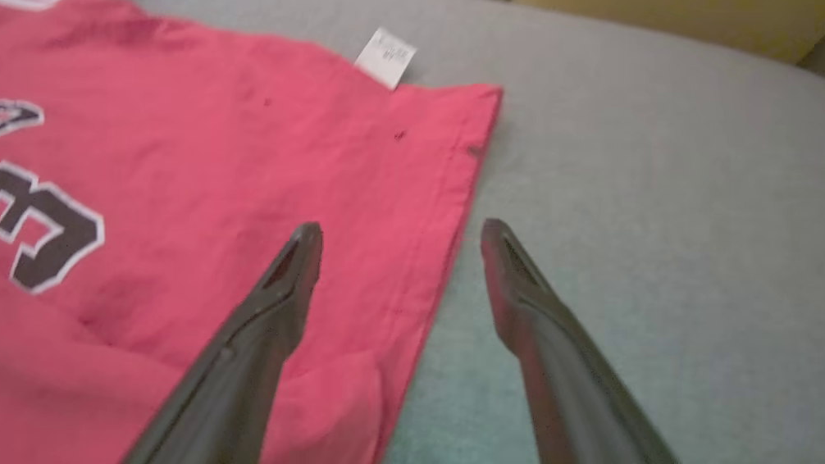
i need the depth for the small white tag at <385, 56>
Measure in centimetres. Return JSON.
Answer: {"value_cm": 23.3}
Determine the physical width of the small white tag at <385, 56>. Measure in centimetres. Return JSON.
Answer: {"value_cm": 2.6}
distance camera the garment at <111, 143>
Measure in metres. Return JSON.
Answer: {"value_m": 0.196}
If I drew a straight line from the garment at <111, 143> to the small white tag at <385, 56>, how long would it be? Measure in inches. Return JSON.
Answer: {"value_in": 5.8}
